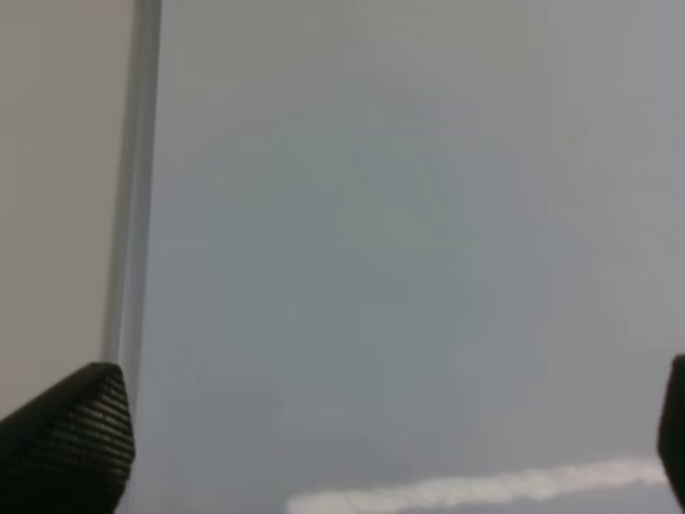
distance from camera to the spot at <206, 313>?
0.427 m.
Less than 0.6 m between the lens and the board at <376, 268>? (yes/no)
Yes.
